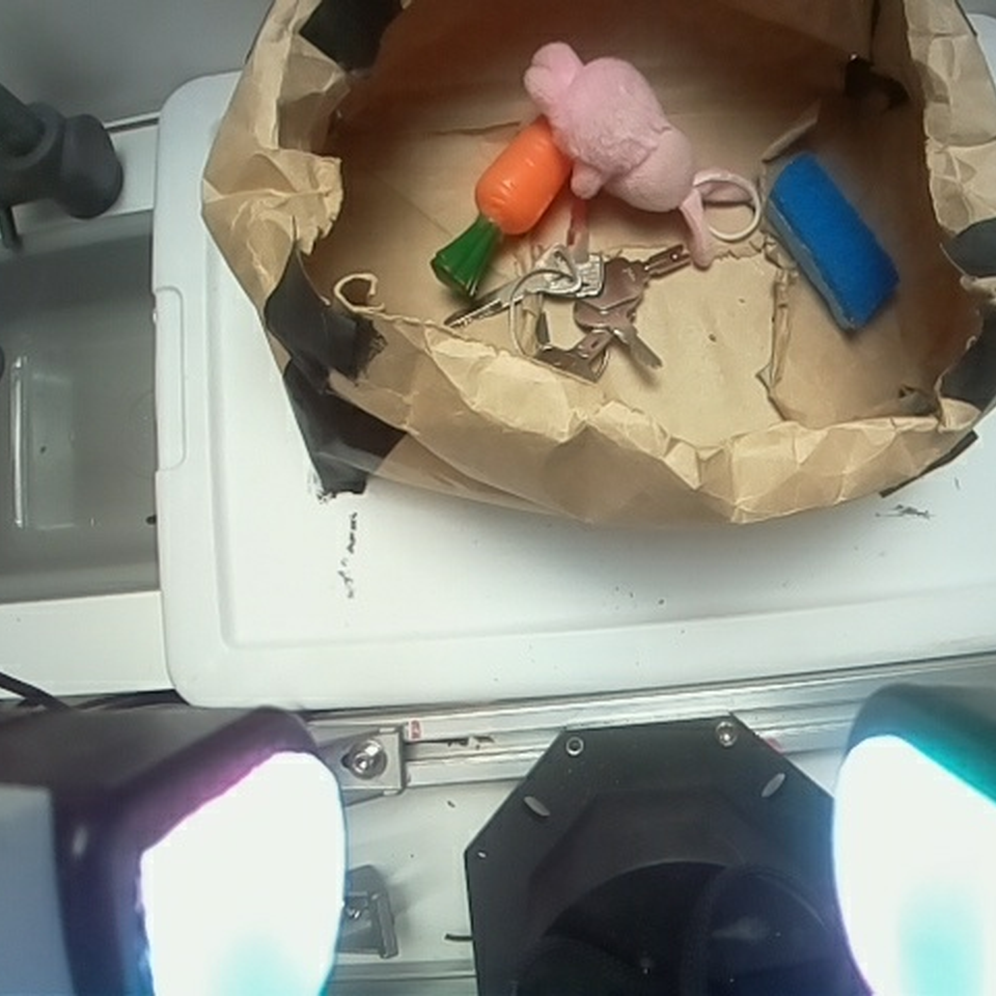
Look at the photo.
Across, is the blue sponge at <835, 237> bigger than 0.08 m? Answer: No.
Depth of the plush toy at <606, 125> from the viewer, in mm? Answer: 257 mm.
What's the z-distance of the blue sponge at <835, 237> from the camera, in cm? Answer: 27 cm.
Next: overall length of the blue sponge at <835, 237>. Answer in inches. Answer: 3 in.
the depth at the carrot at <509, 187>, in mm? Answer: 277 mm.
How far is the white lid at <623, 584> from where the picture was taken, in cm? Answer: 29 cm.
